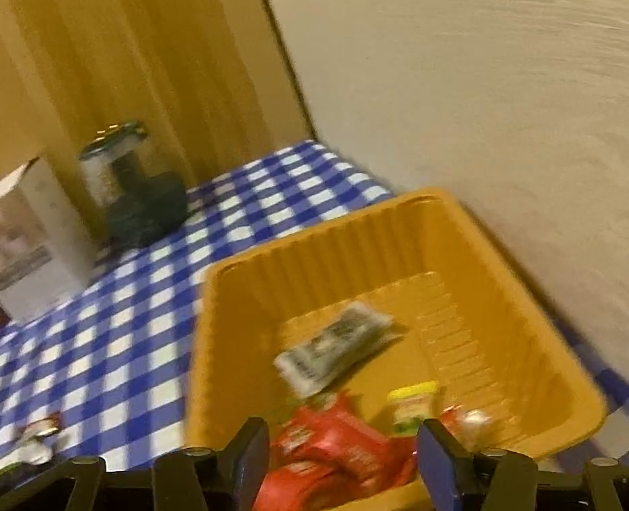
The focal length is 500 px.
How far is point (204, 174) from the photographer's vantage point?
0.803 metres

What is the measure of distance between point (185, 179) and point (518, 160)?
0.597 metres

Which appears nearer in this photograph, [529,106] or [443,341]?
[529,106]

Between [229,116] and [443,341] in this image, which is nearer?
[443,341]

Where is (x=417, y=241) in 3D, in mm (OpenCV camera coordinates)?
(86, -12, 421)

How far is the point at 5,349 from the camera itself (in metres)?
0.619

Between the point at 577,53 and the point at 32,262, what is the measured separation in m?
0.666

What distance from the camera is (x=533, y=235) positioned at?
1.077 ft

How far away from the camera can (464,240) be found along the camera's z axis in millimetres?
348

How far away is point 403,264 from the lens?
0.428 metres

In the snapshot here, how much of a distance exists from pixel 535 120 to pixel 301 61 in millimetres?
506

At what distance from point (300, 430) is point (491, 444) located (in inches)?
4.70

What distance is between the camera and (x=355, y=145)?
647 mm

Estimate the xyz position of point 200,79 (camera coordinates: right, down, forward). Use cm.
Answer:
(-17.6, -27.3, 73.7)

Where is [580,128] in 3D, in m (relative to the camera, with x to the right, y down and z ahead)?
(0.139, -0.070, 0.236)

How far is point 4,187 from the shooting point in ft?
1.937

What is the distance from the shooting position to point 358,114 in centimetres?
58.5

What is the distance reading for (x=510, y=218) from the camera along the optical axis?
35.3 centimetres

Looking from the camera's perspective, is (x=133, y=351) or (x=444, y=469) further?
(x=133, y=351)

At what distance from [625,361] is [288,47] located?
25.58 inches

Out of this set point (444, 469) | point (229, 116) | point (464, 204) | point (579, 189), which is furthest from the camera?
point (229, 116)

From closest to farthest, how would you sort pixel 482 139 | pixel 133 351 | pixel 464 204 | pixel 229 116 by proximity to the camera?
1. pixel 482 139
2. pixel 464 204
3. pixel 133 351
4. pixel 229 116

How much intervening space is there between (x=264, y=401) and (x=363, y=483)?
0.384ft
